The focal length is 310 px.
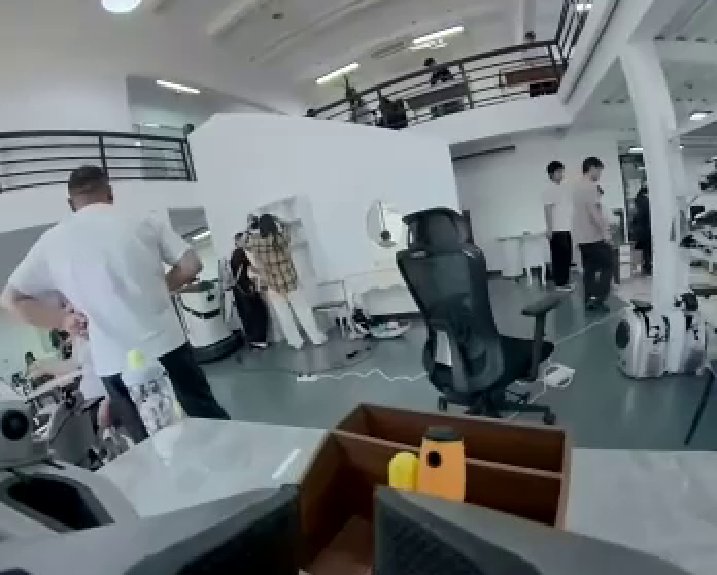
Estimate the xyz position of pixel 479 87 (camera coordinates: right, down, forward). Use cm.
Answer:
(191.3, -320.0, 447.1)

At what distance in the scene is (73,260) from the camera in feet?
3.00

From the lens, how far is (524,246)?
4807mm

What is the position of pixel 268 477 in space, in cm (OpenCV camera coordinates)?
(-15.3, 32.5, 45.5)

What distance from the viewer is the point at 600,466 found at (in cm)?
33.4

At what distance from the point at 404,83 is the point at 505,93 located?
2.29 metres

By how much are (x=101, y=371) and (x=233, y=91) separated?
622.8 cm

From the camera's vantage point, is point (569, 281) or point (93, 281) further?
point (569, 281)

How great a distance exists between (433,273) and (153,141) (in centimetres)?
530.6

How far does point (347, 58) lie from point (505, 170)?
4.14 m

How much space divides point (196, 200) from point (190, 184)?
30.1cm

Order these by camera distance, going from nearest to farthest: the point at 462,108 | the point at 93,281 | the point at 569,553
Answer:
the point at 569,553 < the point at 93,281 < the point at 462,108

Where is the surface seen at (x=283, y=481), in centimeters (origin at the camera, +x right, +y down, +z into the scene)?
(-12.3, 31.9, 43.9)

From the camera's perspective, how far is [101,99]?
3508 mm

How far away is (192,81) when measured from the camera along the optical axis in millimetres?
4657

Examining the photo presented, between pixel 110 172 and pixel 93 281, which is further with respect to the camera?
pixel 110 172

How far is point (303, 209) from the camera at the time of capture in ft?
13.71

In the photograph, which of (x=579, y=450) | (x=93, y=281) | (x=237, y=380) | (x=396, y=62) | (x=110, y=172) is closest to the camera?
(x=579, y=450)

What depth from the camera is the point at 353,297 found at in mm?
4008

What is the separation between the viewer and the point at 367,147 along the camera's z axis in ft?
12.47

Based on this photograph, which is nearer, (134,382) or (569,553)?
(569,553)

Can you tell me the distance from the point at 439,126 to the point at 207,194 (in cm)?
375.8

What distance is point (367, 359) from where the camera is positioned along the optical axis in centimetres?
292.7
